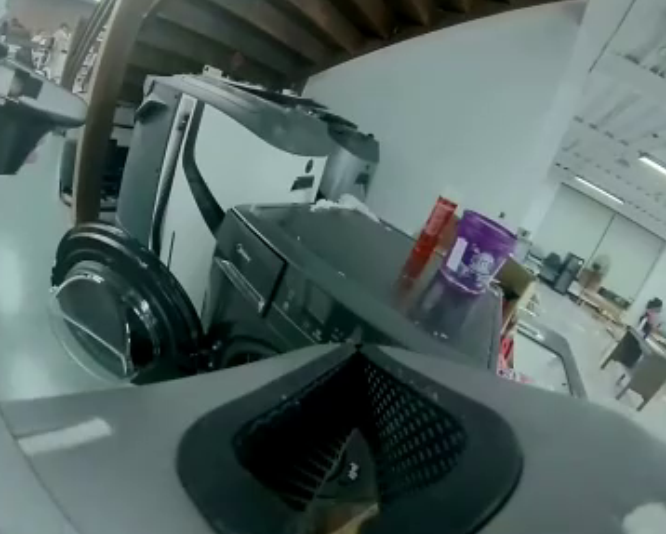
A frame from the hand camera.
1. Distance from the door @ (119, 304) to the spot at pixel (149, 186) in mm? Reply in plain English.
Best guess: 478 mm.
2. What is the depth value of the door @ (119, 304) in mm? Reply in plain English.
Depth: 563 mm.
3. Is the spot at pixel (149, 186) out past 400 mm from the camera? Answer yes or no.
Yes
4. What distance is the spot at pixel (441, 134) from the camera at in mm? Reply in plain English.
Estimated at 1540 mm.
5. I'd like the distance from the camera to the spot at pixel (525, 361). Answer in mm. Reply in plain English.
1042 mm or so.
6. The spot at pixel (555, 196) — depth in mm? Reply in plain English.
Roughly 4708 mm from the viewpoint.
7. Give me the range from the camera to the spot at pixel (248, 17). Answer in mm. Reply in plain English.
Close to 1130 mm.
